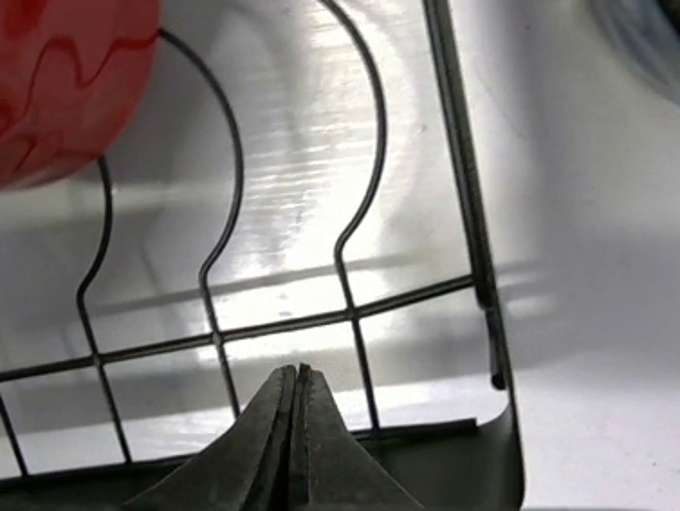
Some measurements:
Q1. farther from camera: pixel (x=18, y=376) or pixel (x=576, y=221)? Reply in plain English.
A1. Pixel (x=18, y=376) is further away.

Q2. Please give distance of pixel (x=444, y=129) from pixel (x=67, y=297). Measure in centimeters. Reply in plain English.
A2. 12.1 cm or so.

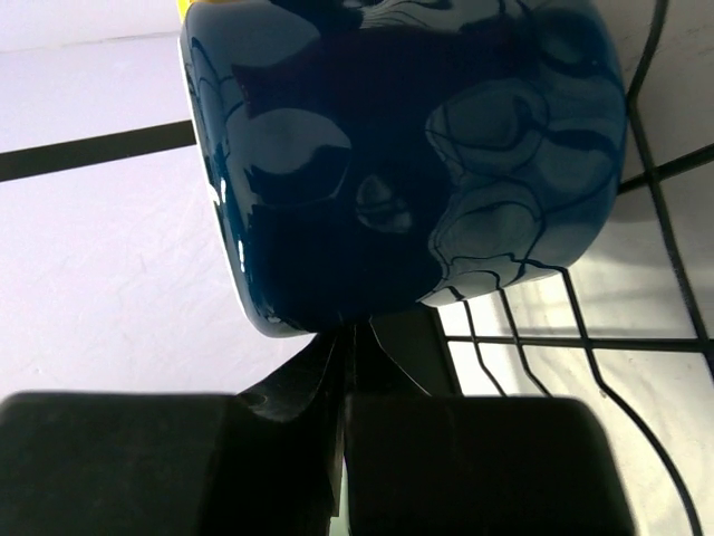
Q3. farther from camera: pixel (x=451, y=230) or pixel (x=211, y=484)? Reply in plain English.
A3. Pixel (x=451, y=230) is further away.

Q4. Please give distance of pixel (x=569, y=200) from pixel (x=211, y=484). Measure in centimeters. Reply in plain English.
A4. 9.0 cm or so.

